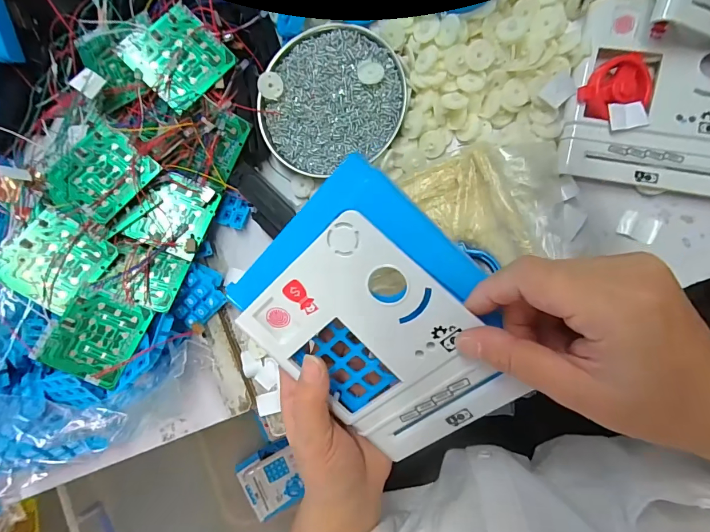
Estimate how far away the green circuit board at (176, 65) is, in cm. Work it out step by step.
Endpoints: (134, 31), (201, 97)
Physical size ≈ 8.1 cm
Apparent size = √((201 − 134)² + (97 − 31)²) = 94 px
Focal length ≈ 390 px
Distance = focal length × physical size / apparent size = 390 × 8.1 / 94 = 33.6 cm
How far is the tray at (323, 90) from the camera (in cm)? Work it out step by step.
Endpoints: (326, 23), (326, 178)
Physical size ≈ 14.2 cm
Apparent size = 178 − 23 = 155 px
Distance = focal length × physical size / apparent size = 390 × 14.2 / 155 = 35.7 cm
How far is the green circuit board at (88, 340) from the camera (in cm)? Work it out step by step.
Endpoints: (106, 293), (66, 373)
Physical size ≈ 7.6 cm
Apparent size = √((106 − 66)² + (373 − 293)²) = 89 px
Distance = focal length × physical size / apparent size = 390 × 7.6 / 89 = 33.3 cm
